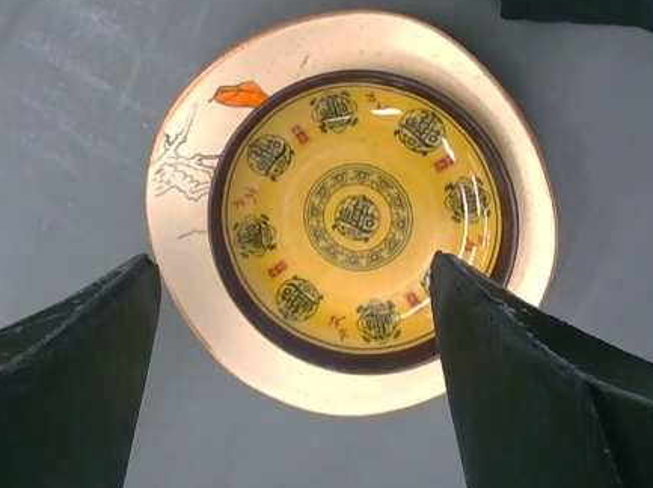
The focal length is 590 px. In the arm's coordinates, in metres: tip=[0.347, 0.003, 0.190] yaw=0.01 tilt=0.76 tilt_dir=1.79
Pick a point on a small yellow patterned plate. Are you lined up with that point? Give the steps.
Small yellow patterned plate: at (355, 216)
Spot straight below the gripper: (355, 187)
Error right in the picture: about 0.000 m
Error up in the picture: about -0.015 m
Picture right, in the arm's axes = (cos(yaw), sin(yaw)) = (cos(0.01), sin(0.01)) = (1.000, 0.010)
Picture up, in the arm's axes = (-sin(yaw), cos(yaw)) = (-0.010, 1.000)
Move = error right * picture right + error up * picture up = 0.000 * (1.000, 0.010) + (-0.015) * (-0.010, 1.000) = (0.000, -0.015) m
Target = tip + move = (0.347, 0.003) + (0.000, -0.015) = (0.347, -0.012) m
Length of the move = sqrt(0.000^2 + (-0.015)^2) = 0.015 m
Lined up (within 0.02 m)? 0.015 < 0.02, so yes
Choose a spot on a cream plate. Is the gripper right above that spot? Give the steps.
Cream plate: at (189, 228)
Spot straight below the gripper: (355, 187)
Error right in the picture: about -0.088 m
Error up in the picture: about -0.025 m
Picture right, in the arm's axes = (cos(yaw), sin(yaw)) = (cos(0.01), sin(0.01)) = (1.000, 0.010)
Picture up, in the arm's axes = (-sin(yaw), cos(yaw)) = (-0.010, 1.000)
Move = error right * picture right + error up * picture up = -0.088 * (1.000, 0.010) + (-0.025) * (-0.010, 1.000) = (-0.088, -0.026) m
Target = tip + move = (0.347, 0.003) + (-0.088, -0.026) = (0.259, -0.023) m
Length of the move = sqrt((-0.088)^2 + (-0.026)^2) = 0.092 m
Lined up (within 0.02 m)? 0.092 >= 0.02, so no
